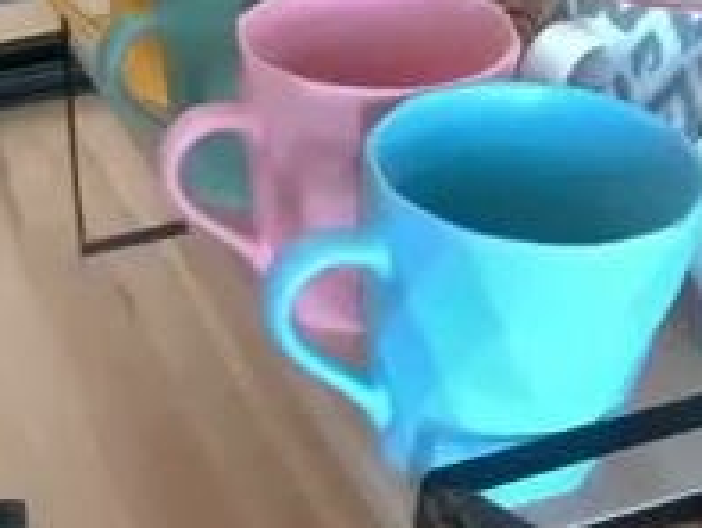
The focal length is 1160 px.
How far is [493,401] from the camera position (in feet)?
1.06

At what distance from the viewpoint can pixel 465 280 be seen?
304 mm

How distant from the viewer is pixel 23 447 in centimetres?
56.2

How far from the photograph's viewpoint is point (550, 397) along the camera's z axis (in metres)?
0.32

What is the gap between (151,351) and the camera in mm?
631

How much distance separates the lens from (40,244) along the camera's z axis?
710mm

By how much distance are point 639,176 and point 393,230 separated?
0.08m

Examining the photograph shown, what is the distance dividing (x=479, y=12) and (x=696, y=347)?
5.34 inches

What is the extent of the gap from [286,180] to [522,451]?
118 millimetres

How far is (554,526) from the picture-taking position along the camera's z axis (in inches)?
13.31

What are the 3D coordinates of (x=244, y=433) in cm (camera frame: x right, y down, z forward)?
(-5.4, 8.5, 58.2)

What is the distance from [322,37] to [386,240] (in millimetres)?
120

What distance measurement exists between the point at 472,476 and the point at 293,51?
0.531 ft

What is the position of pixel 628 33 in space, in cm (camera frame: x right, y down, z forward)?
(8.4, -7.1, 40.0)

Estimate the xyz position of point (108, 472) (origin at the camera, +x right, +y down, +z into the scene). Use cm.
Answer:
(-11.8, 10.2, 55.3)

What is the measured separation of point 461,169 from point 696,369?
0.379 feet

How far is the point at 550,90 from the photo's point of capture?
0.36 meters

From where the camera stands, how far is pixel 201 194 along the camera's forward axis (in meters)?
0.41
